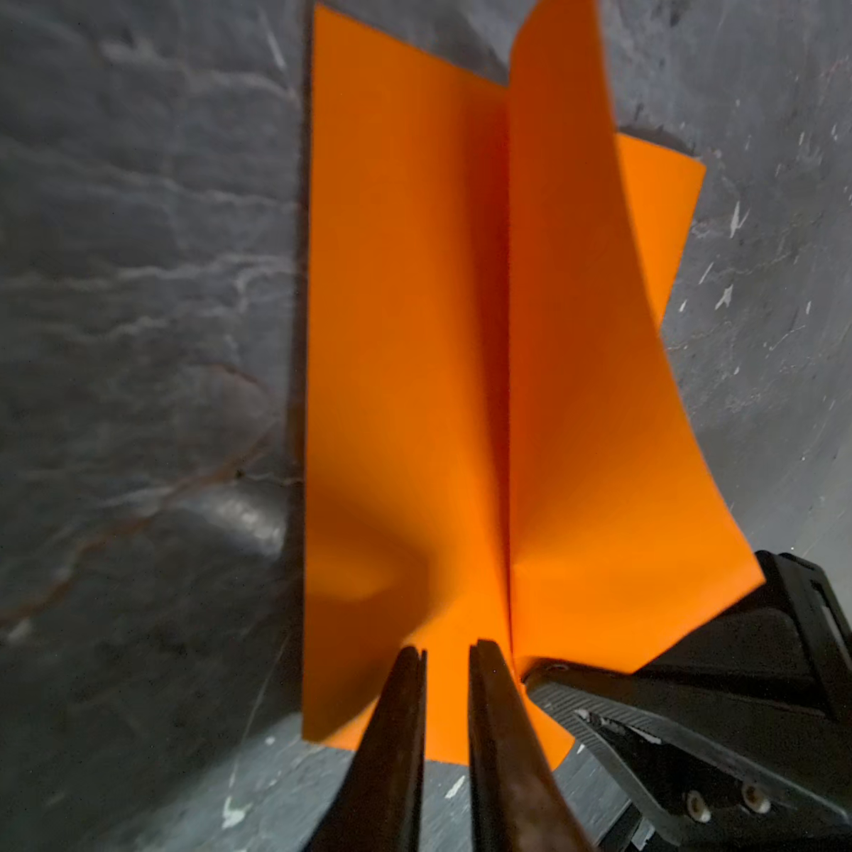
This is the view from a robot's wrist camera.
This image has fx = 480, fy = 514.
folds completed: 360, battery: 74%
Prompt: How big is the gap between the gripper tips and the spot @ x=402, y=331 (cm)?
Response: 6.5 cm

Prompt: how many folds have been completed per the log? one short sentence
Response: 360 folds have been completed.

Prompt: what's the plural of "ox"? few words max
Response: It's "oxen"

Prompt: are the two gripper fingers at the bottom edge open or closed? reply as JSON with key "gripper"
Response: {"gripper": "open"}

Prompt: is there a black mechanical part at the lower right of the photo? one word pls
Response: Yes

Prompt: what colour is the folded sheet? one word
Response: Orange

